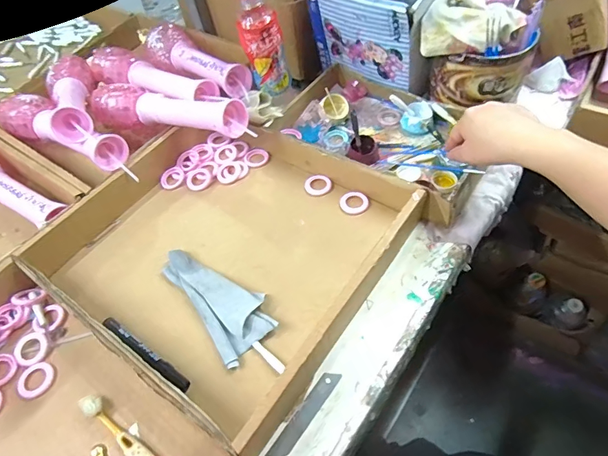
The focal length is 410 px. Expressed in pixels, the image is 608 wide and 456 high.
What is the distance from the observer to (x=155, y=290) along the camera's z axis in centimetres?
49.9

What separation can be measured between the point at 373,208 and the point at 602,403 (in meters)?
0.870

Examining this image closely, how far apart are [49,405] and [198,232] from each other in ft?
0.820

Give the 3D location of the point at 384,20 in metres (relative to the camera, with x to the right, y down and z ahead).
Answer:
(0.108, -0.279, 0.547)

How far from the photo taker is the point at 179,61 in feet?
2.311

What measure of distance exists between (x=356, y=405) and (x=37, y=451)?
1.047 ft

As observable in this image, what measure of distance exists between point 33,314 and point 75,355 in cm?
8.6

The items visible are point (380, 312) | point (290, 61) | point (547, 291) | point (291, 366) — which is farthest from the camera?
point (547, 291)

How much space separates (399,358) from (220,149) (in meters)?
0.407

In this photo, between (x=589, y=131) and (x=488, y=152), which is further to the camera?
(x=589, y=131)

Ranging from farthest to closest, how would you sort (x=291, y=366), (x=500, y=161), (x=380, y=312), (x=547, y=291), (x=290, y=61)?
(x=547, y=291), (x=290, y=61), (x=380, y=312), (x=500, y=161), (x=291, y=366)

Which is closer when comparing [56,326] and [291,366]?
[291,366]

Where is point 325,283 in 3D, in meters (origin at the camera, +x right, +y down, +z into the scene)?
(0.026, 0.065, 0.481)

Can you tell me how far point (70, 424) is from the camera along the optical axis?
0.415 m

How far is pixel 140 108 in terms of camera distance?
61.2cm

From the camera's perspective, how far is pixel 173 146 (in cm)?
62.0

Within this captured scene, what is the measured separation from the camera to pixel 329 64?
0.698 metres

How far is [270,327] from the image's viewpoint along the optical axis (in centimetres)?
43.8

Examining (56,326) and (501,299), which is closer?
(56,326)

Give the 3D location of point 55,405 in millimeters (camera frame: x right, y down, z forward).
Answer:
(-260, 186, 426)

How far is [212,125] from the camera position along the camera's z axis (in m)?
0.547

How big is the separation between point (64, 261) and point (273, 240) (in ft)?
0.904

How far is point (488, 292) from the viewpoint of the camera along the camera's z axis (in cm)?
94.2
